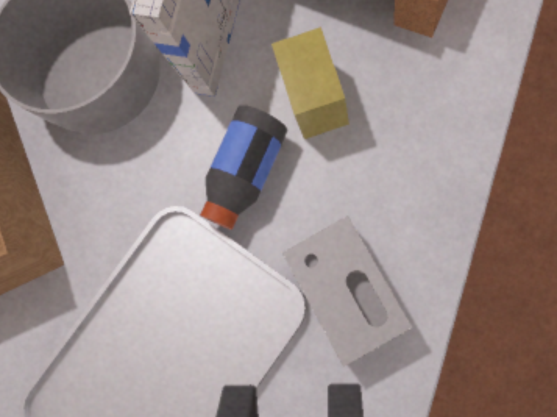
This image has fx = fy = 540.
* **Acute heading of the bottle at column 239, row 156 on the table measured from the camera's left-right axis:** 66 degrees
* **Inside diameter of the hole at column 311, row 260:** 0.4 inches
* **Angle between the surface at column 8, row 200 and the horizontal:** 90 degrees
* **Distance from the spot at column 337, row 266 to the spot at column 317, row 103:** 5.2 inches
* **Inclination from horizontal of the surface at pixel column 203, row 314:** 0 degrees
